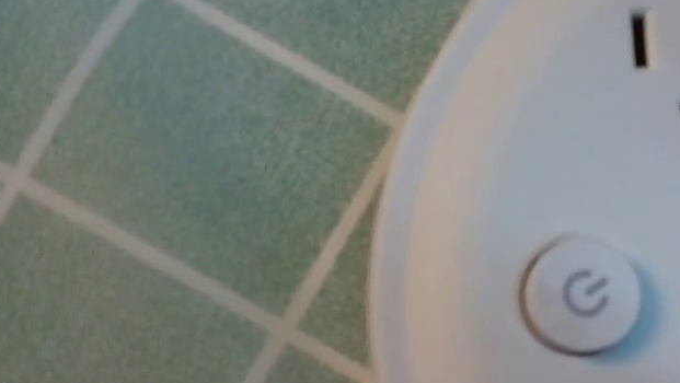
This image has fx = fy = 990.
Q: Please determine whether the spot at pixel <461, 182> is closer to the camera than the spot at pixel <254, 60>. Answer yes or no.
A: yes
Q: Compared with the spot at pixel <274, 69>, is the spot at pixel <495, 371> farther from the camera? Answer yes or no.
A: no
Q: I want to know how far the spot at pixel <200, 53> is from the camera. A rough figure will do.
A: 166mm
